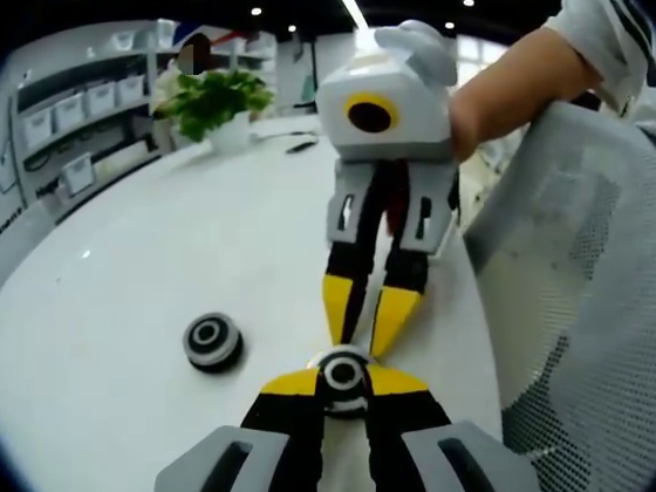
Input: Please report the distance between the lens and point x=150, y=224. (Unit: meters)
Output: 0.343 m
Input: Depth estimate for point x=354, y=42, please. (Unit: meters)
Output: 3.304 m
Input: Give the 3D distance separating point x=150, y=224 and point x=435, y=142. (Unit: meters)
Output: 0.423 m
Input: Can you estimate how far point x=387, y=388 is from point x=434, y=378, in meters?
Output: 0.064 m
